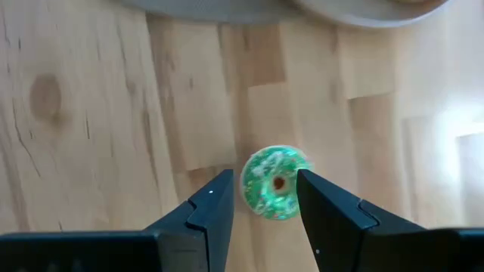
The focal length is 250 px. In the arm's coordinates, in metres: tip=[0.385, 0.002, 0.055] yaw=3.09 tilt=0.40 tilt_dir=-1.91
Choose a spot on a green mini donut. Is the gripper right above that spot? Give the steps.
Green mini donut: pixel (273, 165)
Spot straight below the gripper: (253, 168)
Gap right in the image ≈ 0.013 m
Gap up in the image ≈ 0.002 m
Image right, in the arm's axes = (cos(yaw), sin(yaw)) = (cos(3.09), sin(3.09)) = (-0.999, 0.052)
Image up, in the arm's axes = (-sin(yaw), cos(yaw)) = (-0.052, -0.999)
Move = gap right × image right + gap up × image up = 0.013 × (-0.999, 0.052) + 0.002 × (-0.052, -0.999) = (-0.013, -0.001) m
Target = tip + move = (0.385, 0.002) + (-0.013, -0.001) = (0.372, 0.001) m
Distance to move = √((-0.013)² + (-0.001)²) = 0.013 m
Lined up (within 0.02 m)? 0.013 < 0.02, so yes
